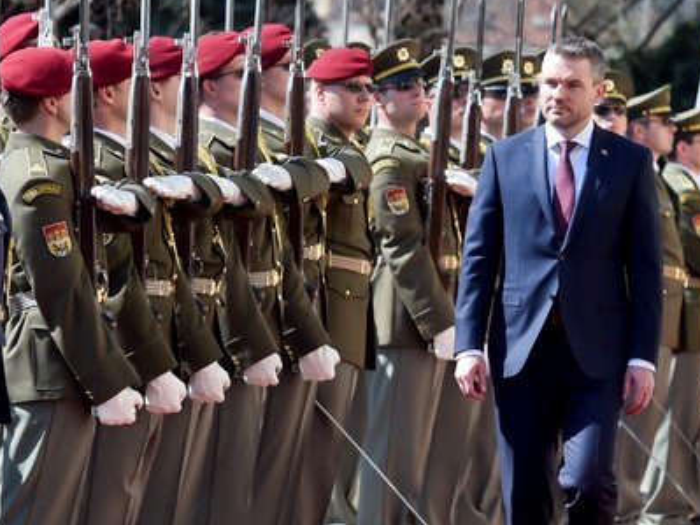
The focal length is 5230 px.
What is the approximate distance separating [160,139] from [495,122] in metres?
6.69

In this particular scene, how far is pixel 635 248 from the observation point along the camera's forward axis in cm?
1525

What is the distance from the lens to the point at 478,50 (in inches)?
824

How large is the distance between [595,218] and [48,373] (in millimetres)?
2032

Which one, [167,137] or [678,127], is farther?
[678,127]

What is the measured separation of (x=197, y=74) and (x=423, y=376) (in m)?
4.10

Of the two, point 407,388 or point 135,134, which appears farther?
point 407,388

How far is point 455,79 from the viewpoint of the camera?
68.9ft

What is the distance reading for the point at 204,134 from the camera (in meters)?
16.2

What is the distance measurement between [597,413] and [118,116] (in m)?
1.63

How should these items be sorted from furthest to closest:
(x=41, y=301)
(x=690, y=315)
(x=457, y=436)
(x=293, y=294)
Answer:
1. (x=690, y=315)
2. (x=457, y=436)
3. (x=293, y=294)
4. (x=41, y=301)

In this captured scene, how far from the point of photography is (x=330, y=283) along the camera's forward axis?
1772 centimetres

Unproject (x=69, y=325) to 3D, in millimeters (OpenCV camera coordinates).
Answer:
(-740, 167, 13796)

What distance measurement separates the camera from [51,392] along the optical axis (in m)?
13.9

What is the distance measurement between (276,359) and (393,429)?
3.44 metres

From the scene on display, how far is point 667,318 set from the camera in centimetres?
2302

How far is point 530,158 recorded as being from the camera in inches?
605

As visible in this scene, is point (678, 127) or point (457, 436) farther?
point (678, 127)

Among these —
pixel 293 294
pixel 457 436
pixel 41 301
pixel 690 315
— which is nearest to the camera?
pixel 41 301

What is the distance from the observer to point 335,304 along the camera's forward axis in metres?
17.7

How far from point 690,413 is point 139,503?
29.8 ft

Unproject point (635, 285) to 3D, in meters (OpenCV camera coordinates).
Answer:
(0.83, 0.07, 15.25)

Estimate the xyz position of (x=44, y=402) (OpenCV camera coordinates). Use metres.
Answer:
(-0.81, 0.37, 13.96)
